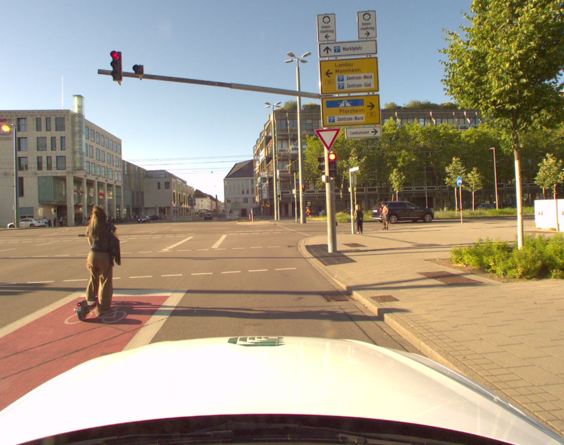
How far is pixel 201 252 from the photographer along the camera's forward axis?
11785 mm

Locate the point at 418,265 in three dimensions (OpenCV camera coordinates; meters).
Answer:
(3.13, 0.98, 8.36)

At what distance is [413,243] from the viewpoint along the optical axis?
1316 centimetres

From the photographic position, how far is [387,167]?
195ft

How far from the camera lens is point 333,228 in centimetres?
2405

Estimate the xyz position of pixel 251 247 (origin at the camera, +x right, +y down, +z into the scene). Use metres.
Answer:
(-1.23, 0.94, 13.14)

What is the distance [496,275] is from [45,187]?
227 ft

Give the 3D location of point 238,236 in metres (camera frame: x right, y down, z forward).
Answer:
(-2.44, 0.76, 18.41)

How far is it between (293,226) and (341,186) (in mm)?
43822

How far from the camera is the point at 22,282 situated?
7.04 metres

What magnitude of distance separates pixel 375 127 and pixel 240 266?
627 cm

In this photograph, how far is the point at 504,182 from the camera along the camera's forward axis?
242 feet

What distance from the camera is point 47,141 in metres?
57.0

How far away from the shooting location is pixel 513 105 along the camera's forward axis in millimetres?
7505

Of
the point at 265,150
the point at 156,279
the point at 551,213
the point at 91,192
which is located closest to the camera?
the point at 156,279

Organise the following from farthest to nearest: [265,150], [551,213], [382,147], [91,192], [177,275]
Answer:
[91,192], [265,150], [382,147], [551,213], [177,275]

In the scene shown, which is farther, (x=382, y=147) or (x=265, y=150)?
(x=265, y=150)

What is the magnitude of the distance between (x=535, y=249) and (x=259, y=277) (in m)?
5.40

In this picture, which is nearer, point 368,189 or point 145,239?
point 145,239

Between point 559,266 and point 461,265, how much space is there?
1.68m

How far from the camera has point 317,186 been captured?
7384 centimetres

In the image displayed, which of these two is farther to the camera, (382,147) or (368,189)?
(368,189)

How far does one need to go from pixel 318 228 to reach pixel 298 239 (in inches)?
319
